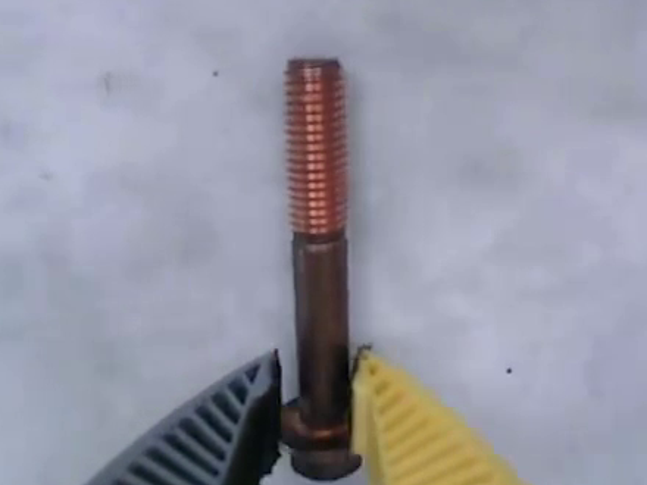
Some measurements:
i need the depth for the spot at pixel (183, 99)
Report lengths in cm.

12.0 centimeters from the camera.

How far away does the spot at pixel (277, 324) sit from the point where this was shot in cm?

It's about 13.4 centimeters away.

Give the 3D distance separating the spot at pixel (103, 102) and the spot at pixel (178, 321). Report lengths in cm.

Approximately 4.5 centimeters.

From the camera, how far is the spot at pixel (363, 90) in cm?

Depth: 11.8 centimeters.

Depth reading at the spot at pixel (178, 321) in cm?

Estimated at 13.5 centimeters.

What distance is there between the spot at pixel (509, 249) and the spot at pixel (183, 99) in cm?

roughly 6.7 centimeters

How far from the camera would you say the spot at pixel (281, 133) is in cm?

The camera is 12.1 centimeters from the spot at pixel (281, 133).

